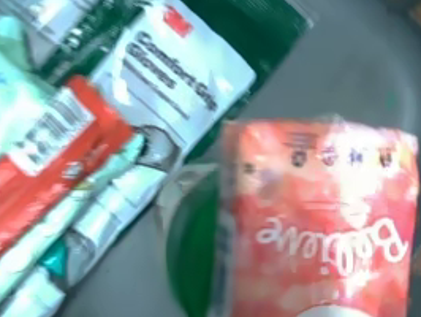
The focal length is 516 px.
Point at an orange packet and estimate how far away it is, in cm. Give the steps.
Pixel: (317, 244)
Edge pixels: (215, 250), (408, 266)
Apparent size = √((408 - 215)² + (266 - 250)²) = 194 px
Real size ≈ 5.5 cm
Distance from the camera = focal length × real size / apparent size = 516 × 5.5 / 194 = 14.6 cm
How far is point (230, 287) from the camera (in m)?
0.138
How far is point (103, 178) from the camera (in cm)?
21.1
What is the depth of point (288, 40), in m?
0.252
